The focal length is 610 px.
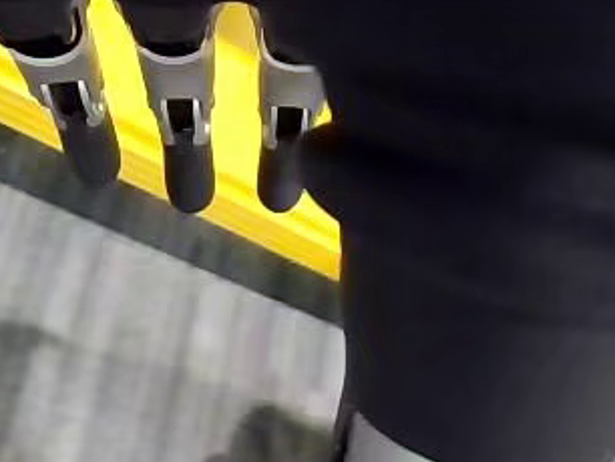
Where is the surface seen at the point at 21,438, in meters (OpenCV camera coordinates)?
(-0.269, 0.196, 0.546)

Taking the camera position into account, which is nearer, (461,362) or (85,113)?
(461,362)

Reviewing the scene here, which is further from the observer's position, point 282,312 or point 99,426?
point 282,312

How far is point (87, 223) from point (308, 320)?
293 mm

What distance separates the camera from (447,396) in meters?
0.080

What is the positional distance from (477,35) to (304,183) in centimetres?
3.0

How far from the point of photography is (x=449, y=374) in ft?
0.256

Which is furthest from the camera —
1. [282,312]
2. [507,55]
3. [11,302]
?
[282,312]

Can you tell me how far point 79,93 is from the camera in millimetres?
145

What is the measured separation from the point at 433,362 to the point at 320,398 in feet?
2.264

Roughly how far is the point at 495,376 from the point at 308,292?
28.05 inches

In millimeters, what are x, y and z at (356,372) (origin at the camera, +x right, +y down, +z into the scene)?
(7, 22, 88)

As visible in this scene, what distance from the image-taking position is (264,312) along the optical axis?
73.9 cm

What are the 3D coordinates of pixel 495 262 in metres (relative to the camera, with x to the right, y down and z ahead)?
(0.022, 0.004, 0.071)

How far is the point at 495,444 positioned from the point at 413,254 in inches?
1.18

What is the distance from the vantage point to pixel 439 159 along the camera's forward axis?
0.231 ft

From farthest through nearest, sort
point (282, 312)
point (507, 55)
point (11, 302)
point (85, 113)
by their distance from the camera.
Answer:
point (282, 312), point (11, 302), point (85, 113), point (507, 55)

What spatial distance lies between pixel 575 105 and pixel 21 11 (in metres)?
0.084

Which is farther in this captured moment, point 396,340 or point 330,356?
point 330,356

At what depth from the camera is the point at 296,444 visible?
27.50 inches

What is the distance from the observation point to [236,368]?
69.2cm

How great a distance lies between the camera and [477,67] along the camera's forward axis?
2.53 inches

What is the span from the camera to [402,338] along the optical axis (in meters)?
0.079
